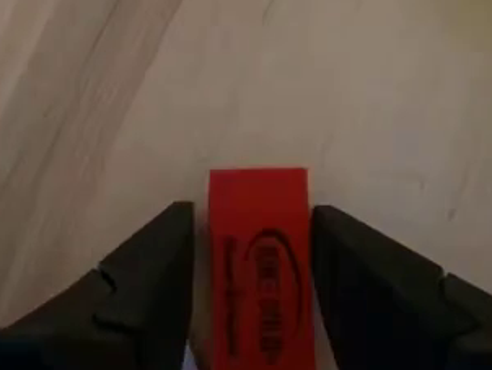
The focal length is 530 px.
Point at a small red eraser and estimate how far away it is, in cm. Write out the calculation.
Location: (259, 215)
Edges: (213, 297), (309, 295)
Span in the image = sqrt((309 - 213)^2 + (297 - 295)^2) = 96 px
Real span: about 1.8 cm
Distance from the camera = focal length * real span / span in the image = 530 * 1.8 / 96 = 9.9 cm
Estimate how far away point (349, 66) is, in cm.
11.6
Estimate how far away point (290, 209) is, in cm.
10.0
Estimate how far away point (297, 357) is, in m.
0.096
